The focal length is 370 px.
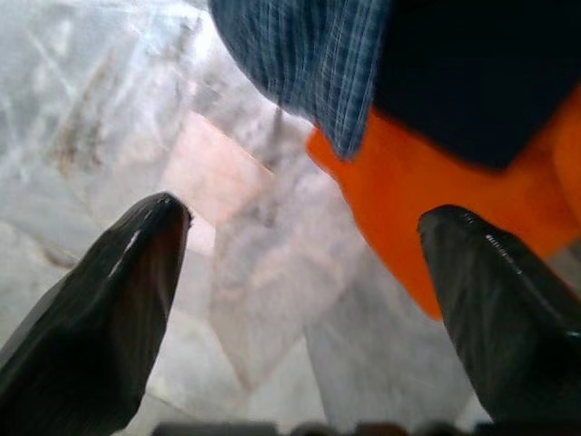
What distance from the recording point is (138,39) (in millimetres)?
1260

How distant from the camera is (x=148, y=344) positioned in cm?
7.5

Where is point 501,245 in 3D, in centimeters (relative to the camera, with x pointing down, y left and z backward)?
(0.6, -4.0, -7.1)

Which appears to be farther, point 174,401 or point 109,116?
point 109,116

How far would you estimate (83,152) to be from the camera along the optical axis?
3.159 ft

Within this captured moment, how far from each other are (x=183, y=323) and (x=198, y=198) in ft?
0.99

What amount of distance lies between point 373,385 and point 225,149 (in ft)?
2.19

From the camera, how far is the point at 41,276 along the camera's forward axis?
0.80 meters

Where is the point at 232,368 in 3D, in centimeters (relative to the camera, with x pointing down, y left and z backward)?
(30.3, 11.8, -71.3)

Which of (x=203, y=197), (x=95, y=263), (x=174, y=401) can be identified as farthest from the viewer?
(x=203, y=197)

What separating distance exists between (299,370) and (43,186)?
0.76m

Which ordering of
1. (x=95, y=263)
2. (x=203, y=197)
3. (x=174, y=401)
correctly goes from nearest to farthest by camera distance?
1. (x=95, y=263)
2. (x=174, y=401)
3. (x=203, y=197)

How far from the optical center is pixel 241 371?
2.334 ft

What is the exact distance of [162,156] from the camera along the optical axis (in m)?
0.96

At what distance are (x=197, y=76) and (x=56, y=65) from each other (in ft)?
1.49

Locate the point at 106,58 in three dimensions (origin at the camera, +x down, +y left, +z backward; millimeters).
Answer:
(-508, 613, -1192)

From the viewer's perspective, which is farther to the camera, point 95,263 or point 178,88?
point 178,88

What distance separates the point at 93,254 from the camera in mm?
69

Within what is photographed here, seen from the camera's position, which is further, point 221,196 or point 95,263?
point 221,196

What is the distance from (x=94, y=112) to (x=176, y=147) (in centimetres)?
29.0

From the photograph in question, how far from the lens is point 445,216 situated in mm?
92

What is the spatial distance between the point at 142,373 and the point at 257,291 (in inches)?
28.55

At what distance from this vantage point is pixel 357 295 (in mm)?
786
